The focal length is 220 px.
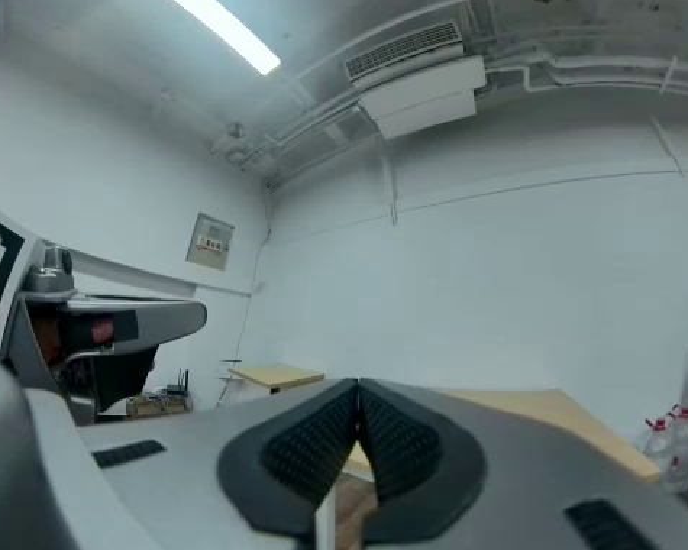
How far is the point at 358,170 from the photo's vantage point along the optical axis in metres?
1.785

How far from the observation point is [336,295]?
1.659 meters

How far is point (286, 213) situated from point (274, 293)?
0.831 metres

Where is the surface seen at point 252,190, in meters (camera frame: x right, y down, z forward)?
(-0.982, -0.901, 2.180)

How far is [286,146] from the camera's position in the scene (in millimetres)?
1826

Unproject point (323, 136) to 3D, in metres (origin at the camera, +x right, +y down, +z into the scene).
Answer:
(-0.204, -1.294, 1.851)

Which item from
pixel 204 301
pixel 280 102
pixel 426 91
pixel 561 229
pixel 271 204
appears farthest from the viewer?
pixel 271 204

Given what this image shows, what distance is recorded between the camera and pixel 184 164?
1.605 metres

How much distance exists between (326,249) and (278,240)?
66.1cm

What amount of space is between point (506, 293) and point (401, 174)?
3.691 ft

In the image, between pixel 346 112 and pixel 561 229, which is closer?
pixel 561 229

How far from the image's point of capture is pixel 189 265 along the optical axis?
1.673 metres

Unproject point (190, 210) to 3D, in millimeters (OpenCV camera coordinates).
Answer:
(-1348, -559, 1679)

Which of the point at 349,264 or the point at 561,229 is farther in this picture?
the point at 349,264

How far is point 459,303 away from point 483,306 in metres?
0.133

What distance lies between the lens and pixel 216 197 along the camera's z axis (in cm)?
187.4

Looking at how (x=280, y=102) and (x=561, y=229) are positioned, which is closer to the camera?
(x=561, y=229)

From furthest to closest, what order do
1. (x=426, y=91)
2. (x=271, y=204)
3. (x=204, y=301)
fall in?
(x=271, y=204) > (x=204, y=301) > (x=426, y=91)

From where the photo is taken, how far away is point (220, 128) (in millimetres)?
1530

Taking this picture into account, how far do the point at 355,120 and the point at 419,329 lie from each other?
6.056ft

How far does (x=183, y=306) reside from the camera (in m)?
0.141

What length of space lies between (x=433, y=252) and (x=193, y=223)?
76.87 inches

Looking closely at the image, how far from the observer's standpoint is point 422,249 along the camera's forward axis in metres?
1.350
